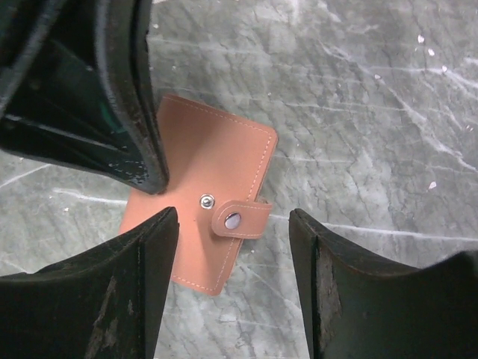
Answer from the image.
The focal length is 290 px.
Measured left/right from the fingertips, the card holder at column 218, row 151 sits 0.012 m to the left.
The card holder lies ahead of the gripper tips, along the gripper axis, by 0.035 m.
